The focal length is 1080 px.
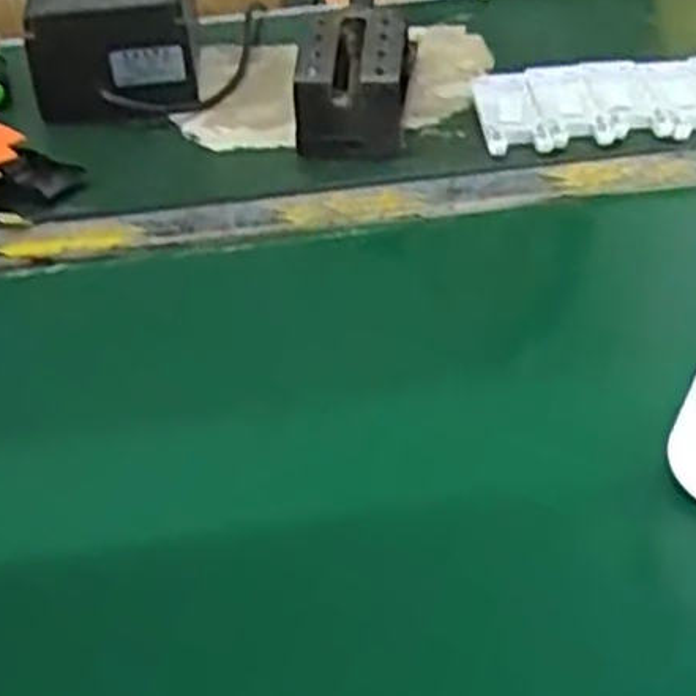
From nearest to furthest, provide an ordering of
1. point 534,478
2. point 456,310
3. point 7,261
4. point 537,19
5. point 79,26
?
point 7,261
point 79,26
point 537,19
point 456,310
point 534,478

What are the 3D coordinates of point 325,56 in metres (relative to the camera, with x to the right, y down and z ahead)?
(-0.014, -0.187, 0.693)

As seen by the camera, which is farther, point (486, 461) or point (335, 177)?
point (486, 461)

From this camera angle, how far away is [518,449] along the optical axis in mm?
1299

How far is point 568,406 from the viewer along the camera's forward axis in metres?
1.394

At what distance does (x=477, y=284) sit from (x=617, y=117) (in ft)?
1.635

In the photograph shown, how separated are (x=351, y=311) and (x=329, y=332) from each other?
0.108 ft

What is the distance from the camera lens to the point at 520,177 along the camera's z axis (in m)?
0.678

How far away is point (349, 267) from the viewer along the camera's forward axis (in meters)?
1.039

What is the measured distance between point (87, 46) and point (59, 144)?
0.070 metres

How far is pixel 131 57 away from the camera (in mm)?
747

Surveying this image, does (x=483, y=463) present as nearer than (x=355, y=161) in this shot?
No

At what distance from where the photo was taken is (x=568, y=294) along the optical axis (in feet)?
4.457

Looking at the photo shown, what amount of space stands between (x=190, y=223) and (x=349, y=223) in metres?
0.098

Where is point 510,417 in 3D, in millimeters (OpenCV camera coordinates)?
(192, 82, 1281)

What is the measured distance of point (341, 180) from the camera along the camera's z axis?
689 mm

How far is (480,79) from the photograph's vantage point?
764 millimetres

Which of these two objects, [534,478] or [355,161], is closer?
[355,161]

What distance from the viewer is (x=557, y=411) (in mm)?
1382

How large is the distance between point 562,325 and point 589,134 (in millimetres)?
677

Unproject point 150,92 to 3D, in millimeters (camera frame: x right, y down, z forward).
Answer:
(-139, -180, 756)

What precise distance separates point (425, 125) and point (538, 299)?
0.598 m

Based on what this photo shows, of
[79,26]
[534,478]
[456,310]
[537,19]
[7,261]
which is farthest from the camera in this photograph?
[534,478]
